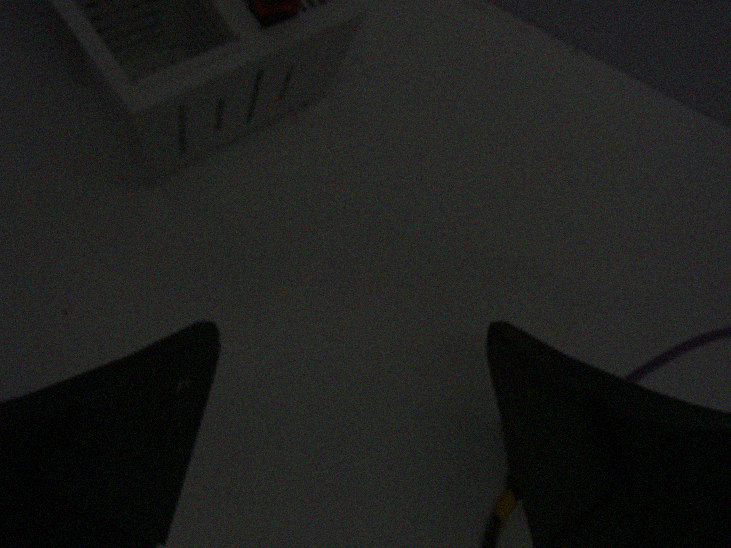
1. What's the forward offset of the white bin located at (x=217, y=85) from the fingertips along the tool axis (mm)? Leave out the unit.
206
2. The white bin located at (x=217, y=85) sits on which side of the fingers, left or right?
left
